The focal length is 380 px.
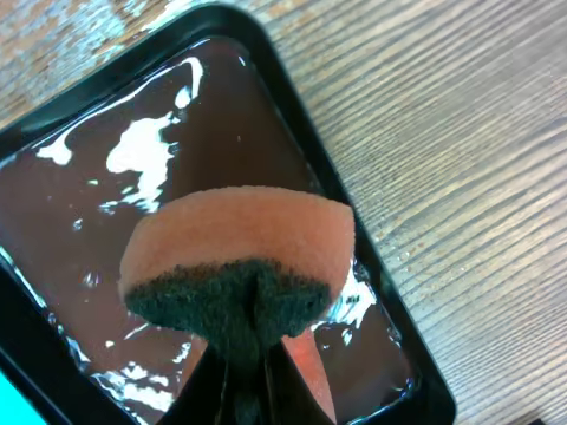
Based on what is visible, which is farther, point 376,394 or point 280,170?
point 376,394

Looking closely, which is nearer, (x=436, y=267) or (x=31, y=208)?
(x=31, y=208)

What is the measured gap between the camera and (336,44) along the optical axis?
0.674 feet

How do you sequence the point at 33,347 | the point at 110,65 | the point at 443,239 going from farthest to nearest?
the point at 443,239, the point at 33,347, the point at 110,65

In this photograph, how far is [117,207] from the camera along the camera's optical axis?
0.658 ft

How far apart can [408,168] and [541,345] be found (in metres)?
0.16

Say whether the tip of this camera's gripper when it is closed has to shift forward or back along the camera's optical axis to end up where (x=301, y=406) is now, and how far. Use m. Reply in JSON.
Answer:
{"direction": "back", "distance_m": 0.035}

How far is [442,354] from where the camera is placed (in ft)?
0.88

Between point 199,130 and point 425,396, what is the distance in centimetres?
21.8

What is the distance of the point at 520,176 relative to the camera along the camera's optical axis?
0.24 meters

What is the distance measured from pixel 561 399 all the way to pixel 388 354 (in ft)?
0.47

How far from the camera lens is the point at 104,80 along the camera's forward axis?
178 mm

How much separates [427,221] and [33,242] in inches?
8.97

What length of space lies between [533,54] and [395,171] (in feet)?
0.32

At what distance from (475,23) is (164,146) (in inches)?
7.08

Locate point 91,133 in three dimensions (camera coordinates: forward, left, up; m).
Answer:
(0.189, 0.099, 0.041)

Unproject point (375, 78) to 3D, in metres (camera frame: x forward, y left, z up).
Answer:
(0.214, -0.049, 0.073)

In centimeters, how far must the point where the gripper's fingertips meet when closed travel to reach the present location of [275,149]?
13.2

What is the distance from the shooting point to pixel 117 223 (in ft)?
0.66

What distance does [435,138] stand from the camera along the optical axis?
0.23 m

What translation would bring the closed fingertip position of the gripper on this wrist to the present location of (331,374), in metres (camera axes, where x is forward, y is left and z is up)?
(0.156, -0.040, -0.070)

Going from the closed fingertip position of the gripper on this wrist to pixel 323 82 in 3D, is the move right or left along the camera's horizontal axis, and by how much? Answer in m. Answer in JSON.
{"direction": "right", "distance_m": 0.031}

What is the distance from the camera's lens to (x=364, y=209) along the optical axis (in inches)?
9.12

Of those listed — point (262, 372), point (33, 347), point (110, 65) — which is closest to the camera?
point (262, 372)

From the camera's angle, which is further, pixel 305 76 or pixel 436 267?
pixel 436 267

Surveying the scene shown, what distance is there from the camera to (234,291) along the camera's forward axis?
3.28 inches

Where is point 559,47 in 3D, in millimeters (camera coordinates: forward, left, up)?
(226, -152, 92)
